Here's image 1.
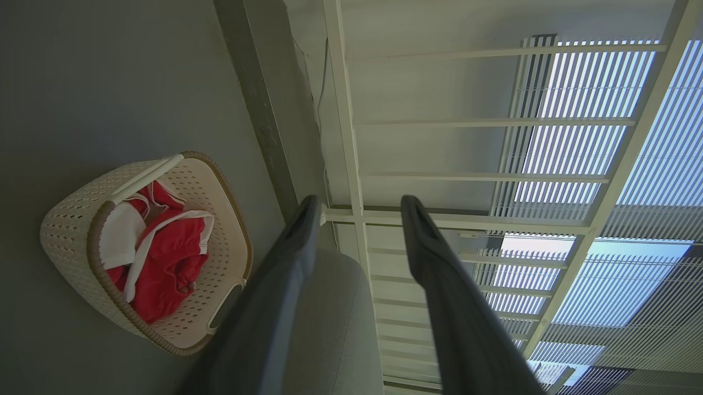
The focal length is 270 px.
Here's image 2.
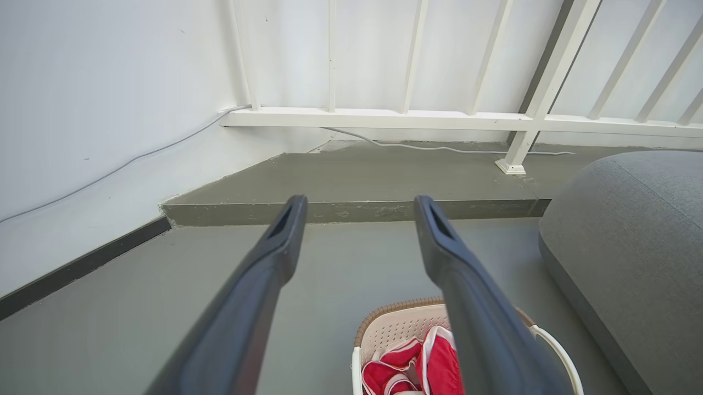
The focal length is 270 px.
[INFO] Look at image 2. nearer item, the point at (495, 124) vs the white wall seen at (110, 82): the white wall seen at (110, 82)
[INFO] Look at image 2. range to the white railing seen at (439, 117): 0.729 m
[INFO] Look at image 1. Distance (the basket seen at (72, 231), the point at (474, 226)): 1.074 m
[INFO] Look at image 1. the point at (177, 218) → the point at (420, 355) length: 1.629 m
